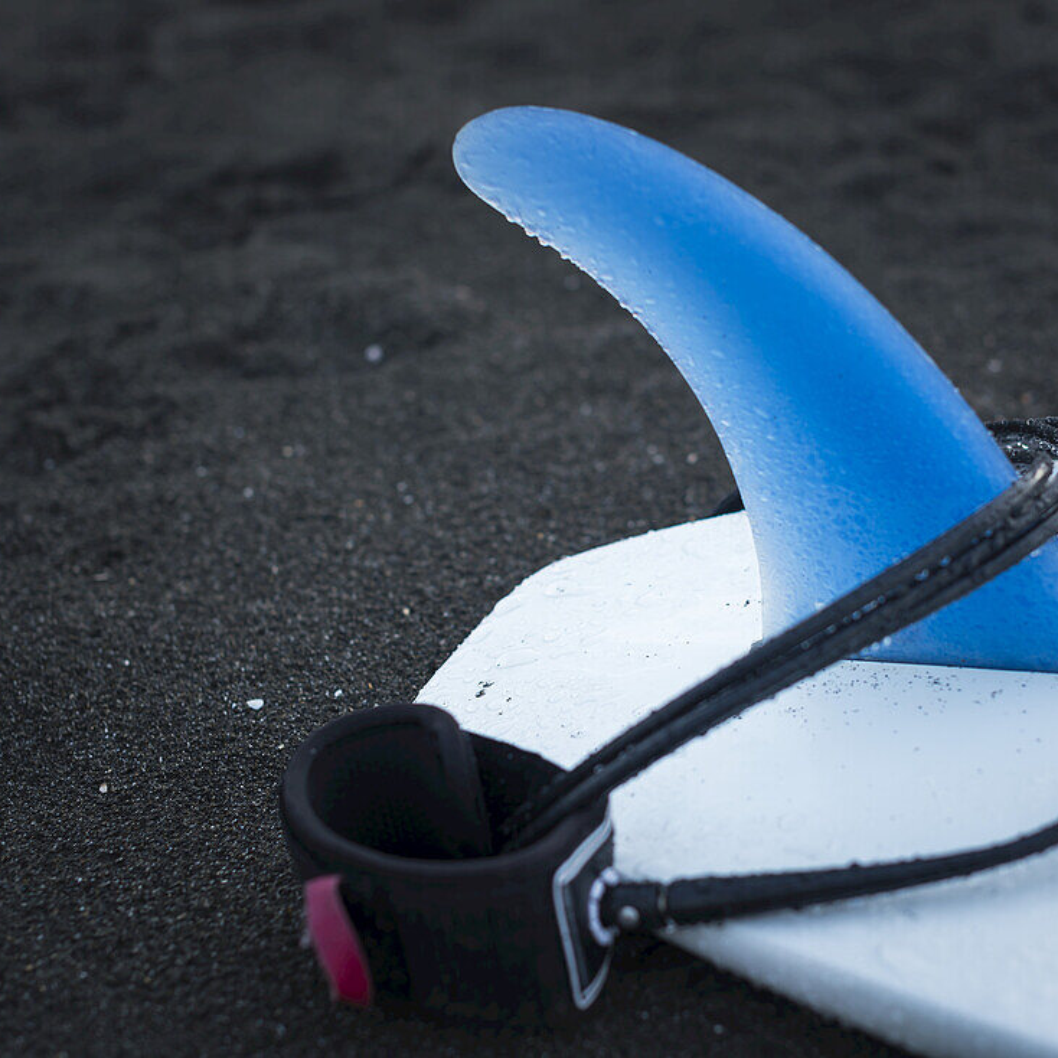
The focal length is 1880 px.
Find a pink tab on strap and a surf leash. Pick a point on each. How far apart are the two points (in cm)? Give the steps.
Pink tab on strap: pixel (336, 941), depth ~ 49.0 cm
Surf leash: pixel (535, 828), depth ~ 51.5 cm
Gap in the image plane ~ 5.6 cm
Depth gap = 51.5 - 49.0 = 2.5 cm
Total distance = sqrt(gap in the image plane**2 + depth gap**2) = sqrt(5.6**2 + 2.5**2) = 6.1 cm
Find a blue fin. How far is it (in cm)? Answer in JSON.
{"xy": [790, 388], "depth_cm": 57.5}
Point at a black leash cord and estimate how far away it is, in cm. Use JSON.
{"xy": [877, 621], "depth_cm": 52.4}
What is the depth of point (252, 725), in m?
0.718
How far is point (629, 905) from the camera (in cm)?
51.1
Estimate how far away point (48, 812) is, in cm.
66.8
